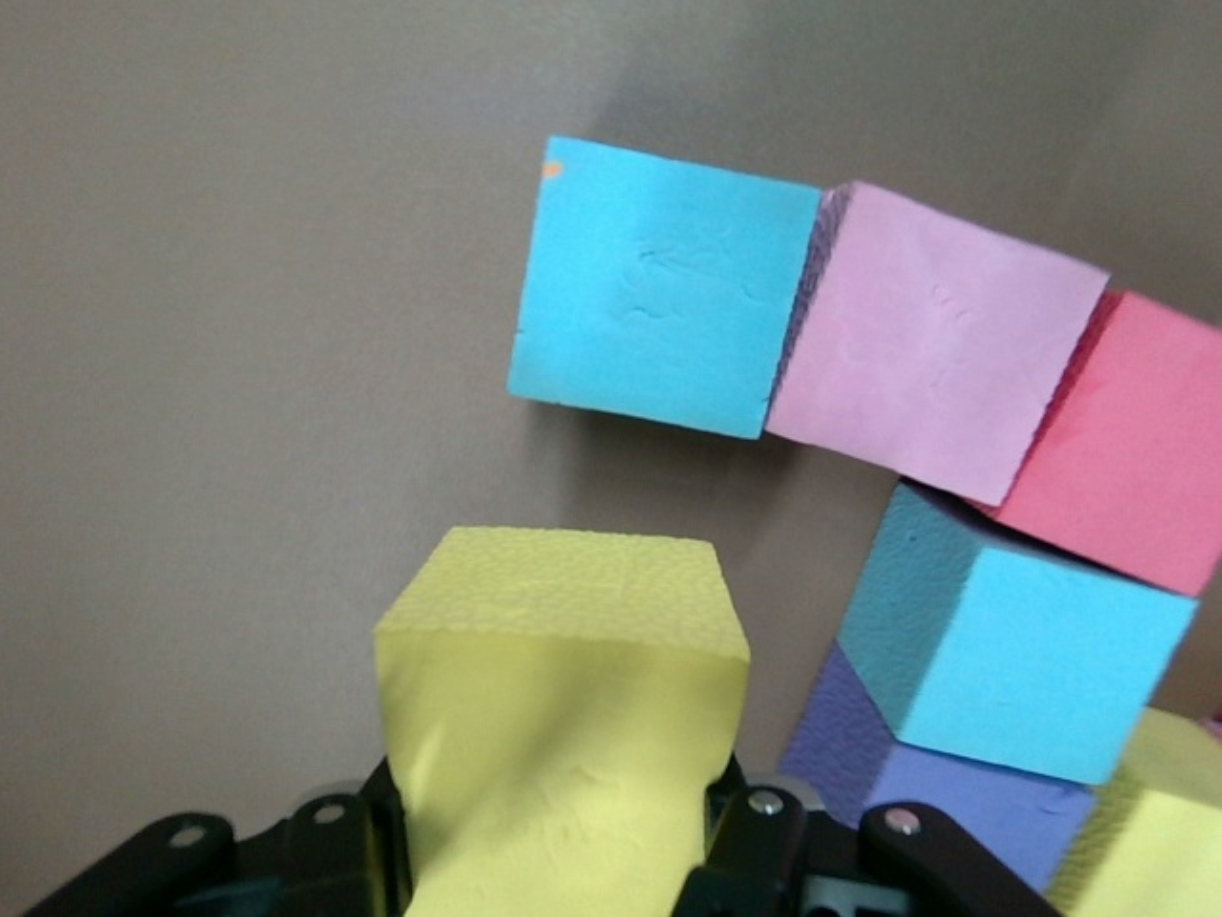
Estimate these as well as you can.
Query: If a point cloud filter discards everything beyond a cutoff distance, which of the yellow block located at (562,669) or the pink block located at (936,339) could survive while the other is cut?
Result: the yellow block
Query: With pixel rows counted downward from the top edge, which has the smaller row number, the light blue cube located at (663,268) or the yellow block located at (562,669)?
Result: the light blue cube
Query: Which direction, left or right, should a viewer glance to move from the pink block located at (936,339) over to the yellow block located at (562,669) in this picture?
Result: left
Query: Along the image's horizontal, which way should someone push the pink block located at (936,339) to move it toward the light blue cube located at (663,268), right or left?
Result: left
